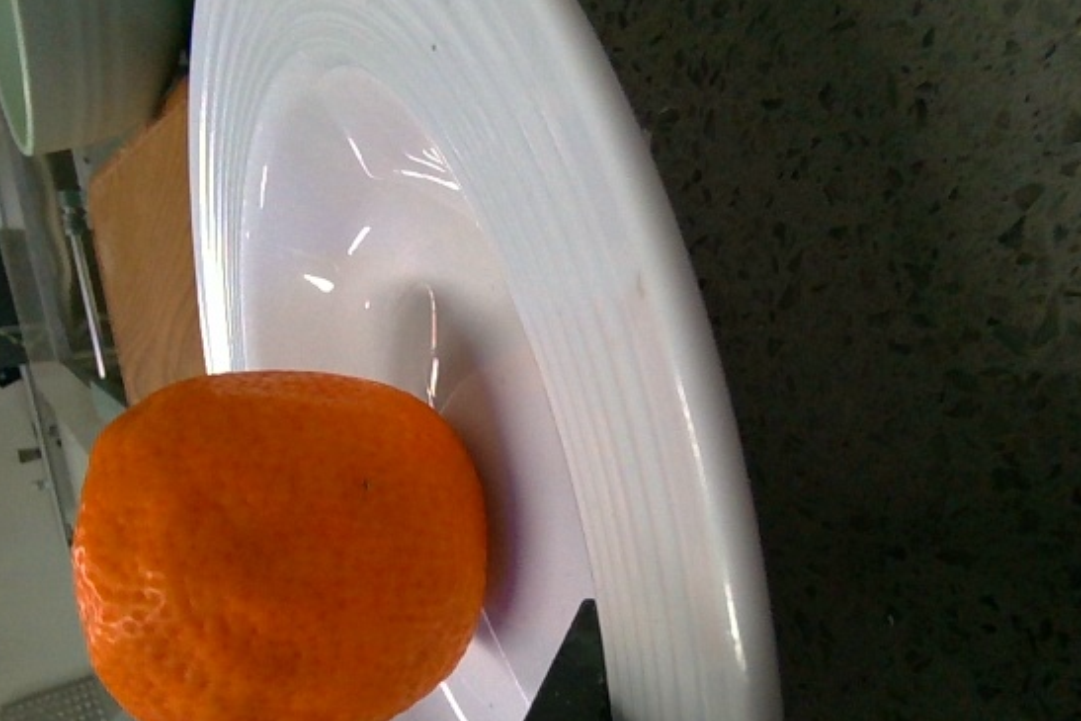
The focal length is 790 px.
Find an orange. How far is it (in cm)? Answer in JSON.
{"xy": [281, 536], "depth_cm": 11.9}
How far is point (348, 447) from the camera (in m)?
0.13
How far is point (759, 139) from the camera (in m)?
0.10
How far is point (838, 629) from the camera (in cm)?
10.5
